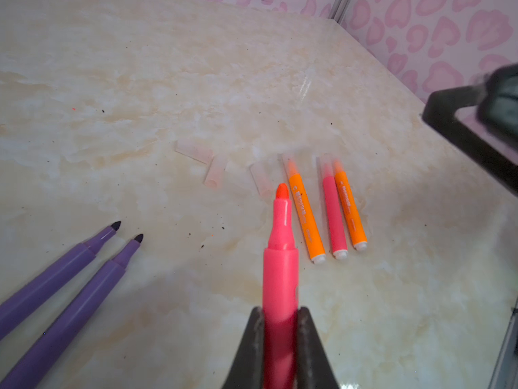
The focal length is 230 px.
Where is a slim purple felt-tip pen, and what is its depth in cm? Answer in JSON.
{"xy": [67, 265], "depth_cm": 15.3}
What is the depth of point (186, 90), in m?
0.30
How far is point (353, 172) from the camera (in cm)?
33.0
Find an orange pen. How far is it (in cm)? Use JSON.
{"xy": [306, 218], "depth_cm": 24.2}
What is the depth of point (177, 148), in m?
0.25
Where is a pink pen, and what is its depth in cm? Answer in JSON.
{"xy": [336, 222], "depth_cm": 25.5}
